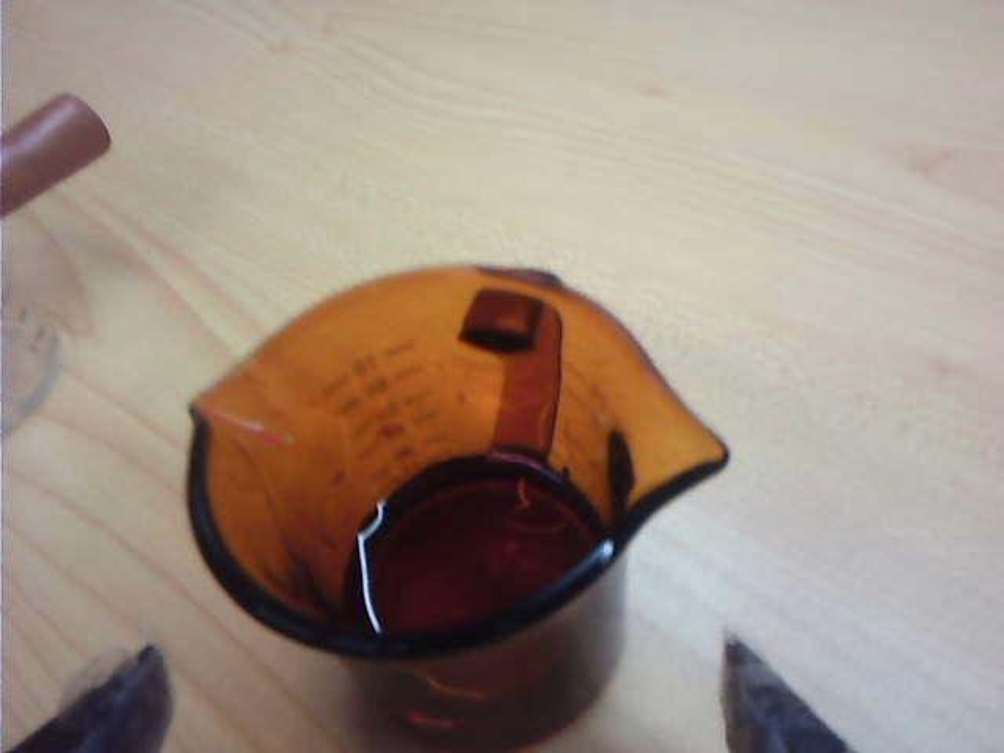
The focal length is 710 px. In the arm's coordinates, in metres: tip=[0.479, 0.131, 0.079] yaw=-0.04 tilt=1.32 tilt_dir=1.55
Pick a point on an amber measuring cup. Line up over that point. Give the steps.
Amber measuring cup: at (427, 474)
Going straight down, the gripper lands at: (469, 724)
Offset right in the image ≈ -0.009 m
Offset up in the image ≈ 0.039 m
Image right, in the arm's axes = (cos(yaw), sin(yaw)) = (cos(-0.04), sin(-0.04)) = (0.999, -0.040)
Image up, in the arm's axes = (-sin(yaw), cos(yaw)) = (0.040, 0.999)
Move = offset right × image right + offset up × image up = -0.009 × (0.999, -0.040) + 0.039 × (0.040, 0.999) = (-0.007, 0.039) m
Goal = tip + move = (0.479, 0.131) + (-0.007, 0.039) = (0.472, 0.170) m
Distance to move = √((-0.007)² + 0.039²) = 0.040 m
Lined up before the move (within 0.02 m)? 0.040 ≥ 0.02, so no
